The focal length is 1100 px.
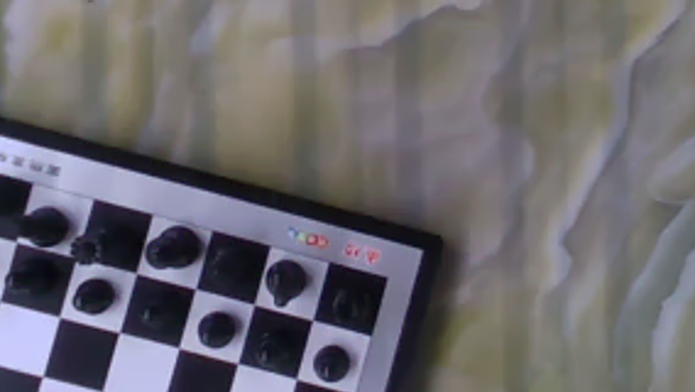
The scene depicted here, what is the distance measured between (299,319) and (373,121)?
80 mm

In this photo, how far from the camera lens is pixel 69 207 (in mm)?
414

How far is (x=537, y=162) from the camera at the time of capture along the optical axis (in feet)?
1.384

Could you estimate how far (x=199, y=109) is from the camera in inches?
16.83

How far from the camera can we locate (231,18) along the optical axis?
0.426m

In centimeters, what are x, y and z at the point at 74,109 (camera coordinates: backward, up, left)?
(-42.9, 3.3, 10.4)

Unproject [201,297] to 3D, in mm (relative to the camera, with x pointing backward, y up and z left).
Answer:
(-412, -37, 53)

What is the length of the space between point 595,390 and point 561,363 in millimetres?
17

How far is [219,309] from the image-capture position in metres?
0.412

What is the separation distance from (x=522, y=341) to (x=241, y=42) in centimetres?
15.8

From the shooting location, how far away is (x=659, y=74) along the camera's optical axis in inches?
16.48

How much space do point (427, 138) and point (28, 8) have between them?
160 millimetres

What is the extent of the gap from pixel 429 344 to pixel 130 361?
0.366ft

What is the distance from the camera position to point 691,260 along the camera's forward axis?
0.420 metres

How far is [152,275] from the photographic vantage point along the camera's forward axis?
1.354 ft

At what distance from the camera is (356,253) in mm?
410

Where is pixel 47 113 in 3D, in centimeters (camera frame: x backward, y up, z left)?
(-43.0, 3.1, 11.4)

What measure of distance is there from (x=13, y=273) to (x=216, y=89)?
0.099 metres
